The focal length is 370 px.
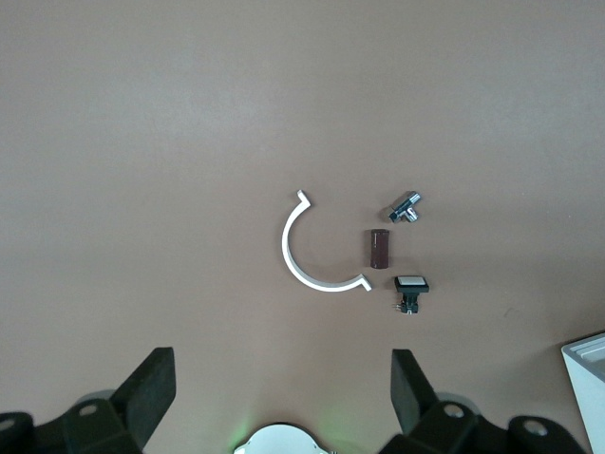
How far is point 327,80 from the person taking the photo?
56.8cm

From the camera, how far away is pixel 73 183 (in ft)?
2.05

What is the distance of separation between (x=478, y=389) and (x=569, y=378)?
15.9cm

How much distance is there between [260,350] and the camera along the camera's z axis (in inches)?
26.28

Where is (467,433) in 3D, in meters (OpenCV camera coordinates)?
(0.044, 0.055, 0.096)

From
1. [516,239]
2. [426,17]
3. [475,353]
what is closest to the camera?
[426,17]

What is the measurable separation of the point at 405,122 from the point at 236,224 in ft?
1.04

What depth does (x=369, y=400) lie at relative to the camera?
0.68 metres

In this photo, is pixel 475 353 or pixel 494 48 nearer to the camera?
pixel 494 48

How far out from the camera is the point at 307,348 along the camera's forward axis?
0.66 metres

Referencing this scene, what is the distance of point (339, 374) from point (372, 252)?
0.24 meters

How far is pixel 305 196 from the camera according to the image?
0.60 m

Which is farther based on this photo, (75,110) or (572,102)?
(75,110)

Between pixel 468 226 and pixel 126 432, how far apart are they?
601 millimetres

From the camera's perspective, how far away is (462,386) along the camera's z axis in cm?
65.7

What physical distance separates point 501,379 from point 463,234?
0.28 meters

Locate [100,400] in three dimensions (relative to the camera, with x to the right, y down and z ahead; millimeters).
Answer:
(-63, 54, 113)

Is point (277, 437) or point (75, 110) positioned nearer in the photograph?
point (75, 110)

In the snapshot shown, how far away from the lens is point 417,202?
1.959 feet

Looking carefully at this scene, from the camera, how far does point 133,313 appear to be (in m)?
0.67

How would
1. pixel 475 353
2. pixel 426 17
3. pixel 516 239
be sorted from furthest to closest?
1. pixel 475 353
2. pixel 516 239
3. pixel 426 17

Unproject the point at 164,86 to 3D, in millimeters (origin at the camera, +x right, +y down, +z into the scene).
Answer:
(-218, -222, 585)

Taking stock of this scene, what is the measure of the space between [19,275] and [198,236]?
345mm
